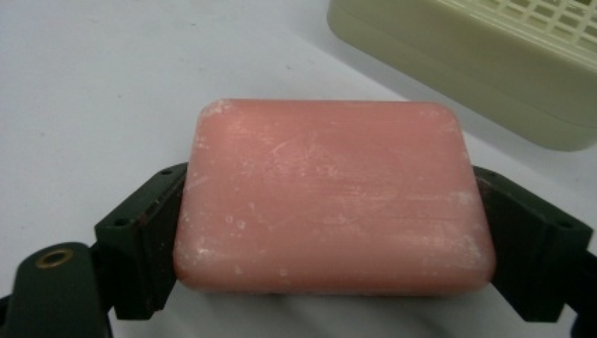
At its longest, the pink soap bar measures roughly 0.07m.
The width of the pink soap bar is 0.05m.
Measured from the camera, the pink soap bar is 0.07m away.
